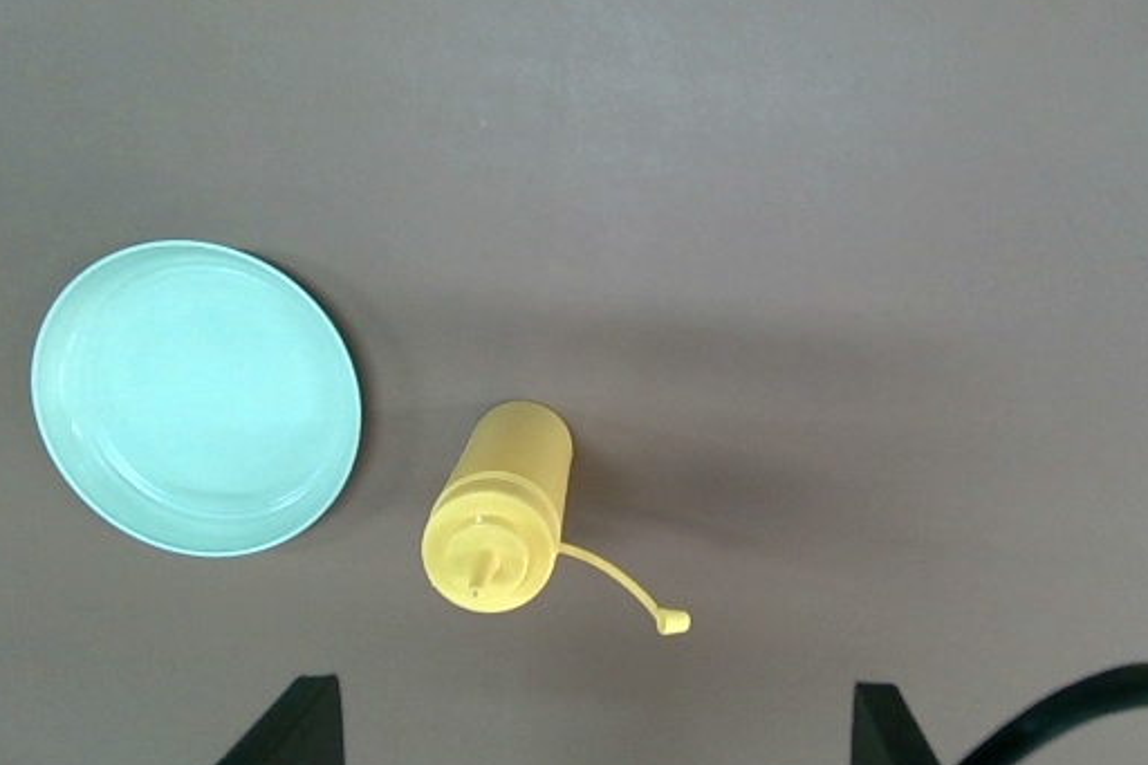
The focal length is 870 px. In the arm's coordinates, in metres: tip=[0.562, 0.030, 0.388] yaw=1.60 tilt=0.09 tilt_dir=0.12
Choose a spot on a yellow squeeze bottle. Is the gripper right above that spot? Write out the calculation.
Yellow squeeze bottle: pixel (494, 544)
Where the gripper would land: (633, 355)
Gap right in the image ≈ -0.062 m
Gap up in the image ≈ -0.057 m
Image right, in the arm's axes = (cos(yaw), sin(yaw)) = (cos(1.60), sin(1.60)) = (-0.029, 1.000)
Image up, in the arm's axes = (-sin(yaw), cos(yaw)) = (-1.000, -0.029)
Move = gap right * image right + gap up * image up = -0.062 * (-0.029, 1.000) + (-0.057) * (-1.000, -0.029) = (0.059, -0.060) m
New position = tip + move = (0.562, 0.030) + (0.059, -0.060) = (0.621, -0.030) m
Distance to move = sqrt(0.059^2 + (-0.060)^2) = 0.084 m
Lined up (within 0.02 m)? 0.084 >= 0.02, so no
